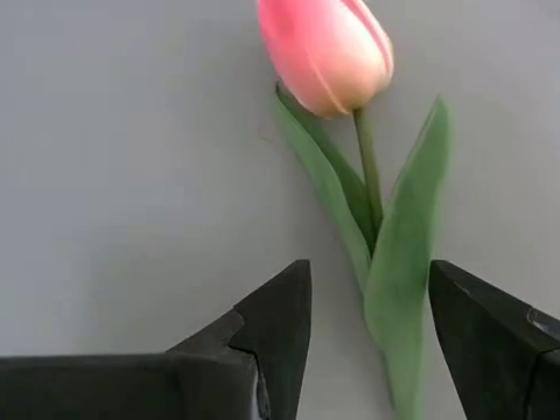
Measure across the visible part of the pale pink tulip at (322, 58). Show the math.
True size ≈ 3.6 cm
Endpoints: (270, 58), (393, 58)
Size in pixels = 393 - 270 = 123 px
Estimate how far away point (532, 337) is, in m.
0.062
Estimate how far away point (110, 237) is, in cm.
11.7
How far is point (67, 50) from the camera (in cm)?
11.4
